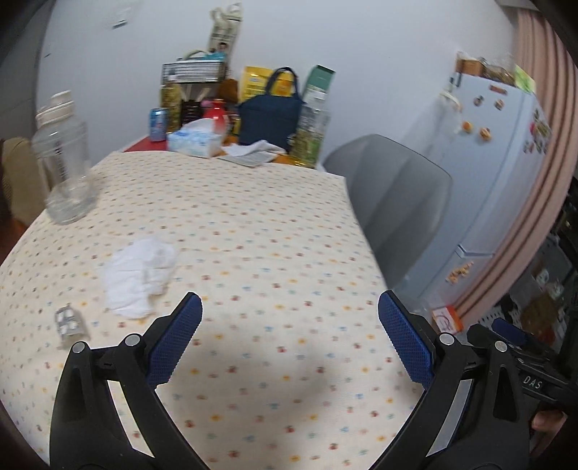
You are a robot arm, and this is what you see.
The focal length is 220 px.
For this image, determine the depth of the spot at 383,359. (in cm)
21.7 centimetres
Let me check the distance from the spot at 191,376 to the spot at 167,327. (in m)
0.139 metres
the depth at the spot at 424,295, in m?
1.034 metres
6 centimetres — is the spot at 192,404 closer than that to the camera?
no
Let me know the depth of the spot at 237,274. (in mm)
278 millimetres
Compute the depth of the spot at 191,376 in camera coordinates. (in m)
0.162 metres
